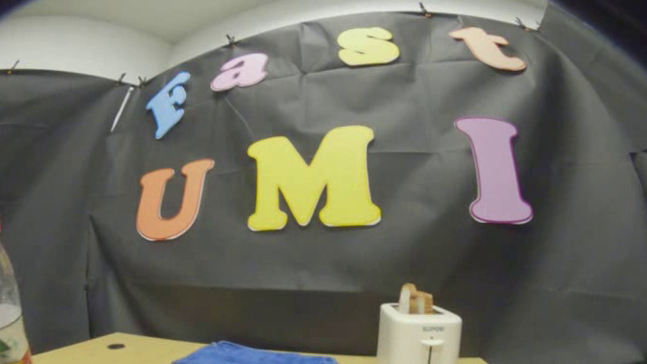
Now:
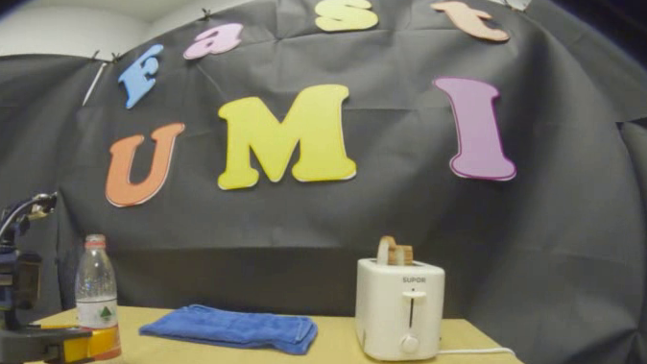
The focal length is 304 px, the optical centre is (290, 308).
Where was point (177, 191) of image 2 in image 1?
[207, 229]
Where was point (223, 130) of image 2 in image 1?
[252, 169]
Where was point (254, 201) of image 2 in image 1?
[283, 243]
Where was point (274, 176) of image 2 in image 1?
[302, 219]
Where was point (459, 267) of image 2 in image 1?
[476, 311]
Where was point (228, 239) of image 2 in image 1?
[258, 279]
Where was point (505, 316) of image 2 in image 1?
[518, 354]
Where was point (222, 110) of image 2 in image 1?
[251, 149]
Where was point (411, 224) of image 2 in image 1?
[432, 269]
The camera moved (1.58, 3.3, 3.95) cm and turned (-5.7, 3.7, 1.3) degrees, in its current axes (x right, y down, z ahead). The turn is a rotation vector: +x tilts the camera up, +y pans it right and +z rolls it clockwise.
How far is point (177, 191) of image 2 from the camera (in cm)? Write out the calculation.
In image 1: (207, 229)
Lens distortion: too large to triangulate
Depth ≈ 74.4 cm
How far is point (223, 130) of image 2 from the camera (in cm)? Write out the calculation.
In image 1: (252, 169)
Lens distortion: too large to triangulate
Depth ≈ 67.5 cm
